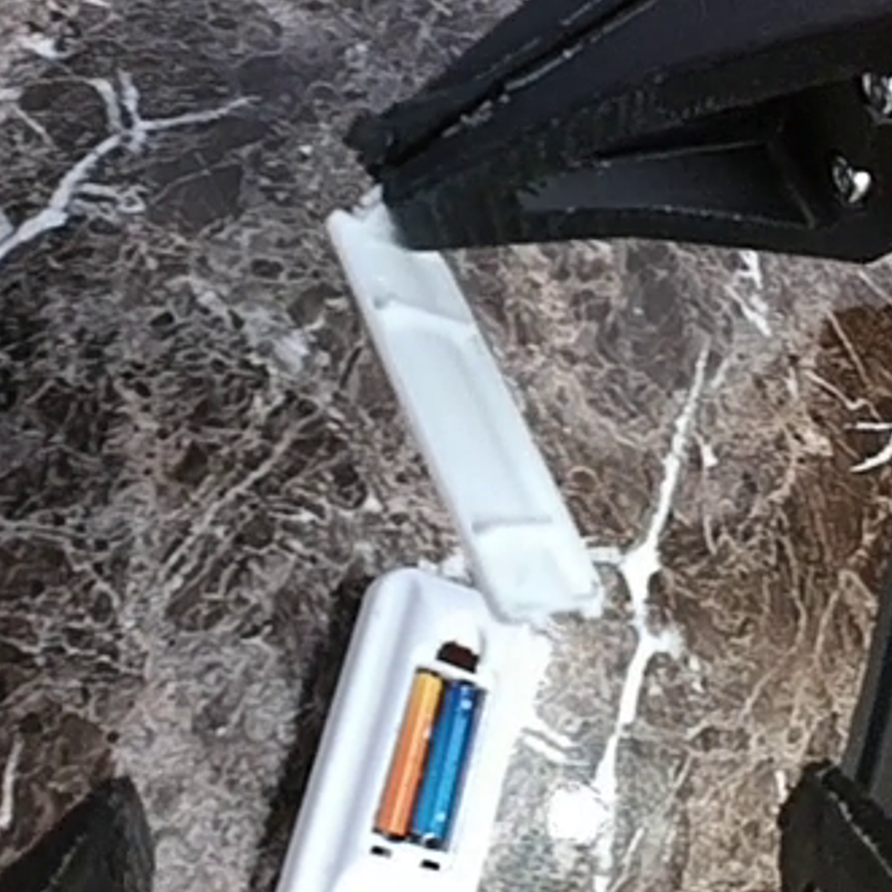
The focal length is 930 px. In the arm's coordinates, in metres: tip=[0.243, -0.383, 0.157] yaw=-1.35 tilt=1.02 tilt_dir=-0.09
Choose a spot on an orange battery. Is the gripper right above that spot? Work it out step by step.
Orange battery: pixel (427, 685)
Spot straight below the gripper: (218, 820)
Offset right in the image ≈ 0.048 m
Offset up in the image ≈ 0.036 m
Image right, in the arm's axes = (cos(yaw), sin(yaw)) = (cos(-1.35), sin(-1.35)) = (0.219, -0.976)
Image up, in the arm's axes = (-sin(yaw), cos(yaw)) = (0.976, 0.219)
Move = offset right × image right + offset up × image up = 0.048 × (0.219, -0.976) + 0.036 × (0.976, 0.219) = (0.046, -0.039) m
New position = tip + move = (0.243, -0.383) + (0.046, -0.039) = (0.289, -0.422) m
Length of the move = √(0.046² + (-0.039)²) = 0.060 m
Lined up (within 0.02 m)? 0.060 ≥ 0.02, so no
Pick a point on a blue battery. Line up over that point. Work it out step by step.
Blue battery: pixel (451, 745)
Spot straight below the gripper: (218, 820)
Offset right in the image ≈ 0.055 m
Offset up in the image ≈ 0.021 m
Image right, in the arm's axes = (cos(yaw), sin(yaw)) = (cos(-1.35), sin(-1.35)) = (0.219, -0.976)
Image up, in the arm's axes = (-sin(yaw), cos(yaw)) = (0.976, 0.219)
Move = offset right × image right + offset up × image up = 0.055 × (0.219, -0.976) + 0.021 × (0.976, 0.219) = (0.033, -0.049) m
New position = tip + move = (0.243, -0.383) + (0.033, -0.049) = (0.276, -0.432) m
Length of the move = √(0.033² + (-0.049)²) = 0.059 m
Lined up already (within 0.02 m)? 0.059 ≥ 0.02, so no
